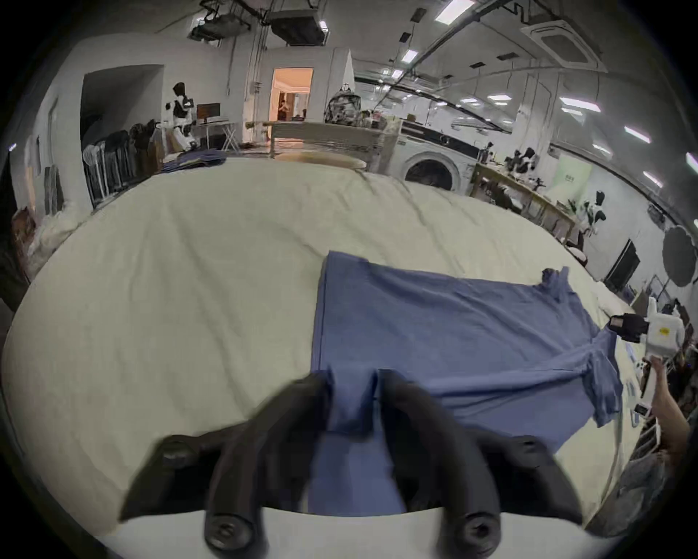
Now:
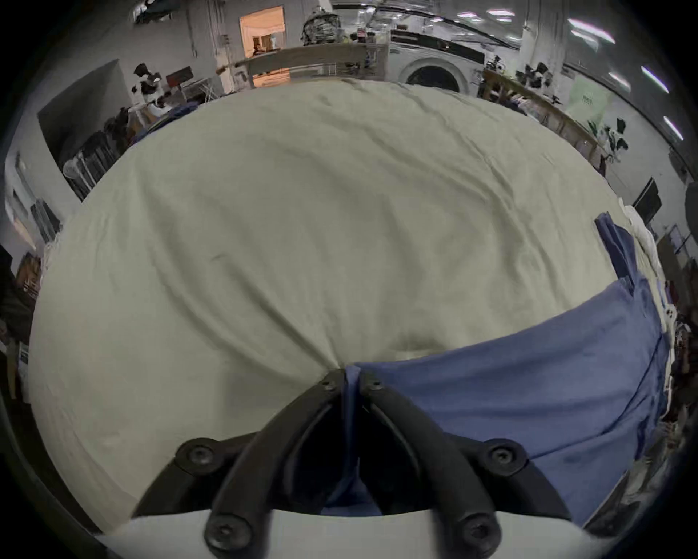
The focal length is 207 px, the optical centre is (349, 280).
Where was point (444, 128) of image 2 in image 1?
[433, 241]
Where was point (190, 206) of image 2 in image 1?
[233, 281]
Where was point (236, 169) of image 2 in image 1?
[272, 258]
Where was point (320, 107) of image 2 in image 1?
[337, 205]
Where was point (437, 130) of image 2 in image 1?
[427, 243]
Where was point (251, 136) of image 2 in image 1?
[281, 224]
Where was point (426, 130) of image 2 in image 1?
[419, 244]
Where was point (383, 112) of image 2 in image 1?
[387, 221]
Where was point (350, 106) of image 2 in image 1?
[361, 209]
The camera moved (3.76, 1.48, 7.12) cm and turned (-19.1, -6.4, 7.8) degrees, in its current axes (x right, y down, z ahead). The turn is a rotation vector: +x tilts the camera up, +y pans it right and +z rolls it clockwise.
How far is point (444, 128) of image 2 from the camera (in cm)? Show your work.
Match in image 1: (433, 241)
Lens distortion: too large to triangulate
Depth by eye ≈ 24.2 cm
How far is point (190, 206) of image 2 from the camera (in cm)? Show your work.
Match in image 1: (233, 281)
Lens distortion: too large to triangulate
Depth by eye ≈ 15.2 cm
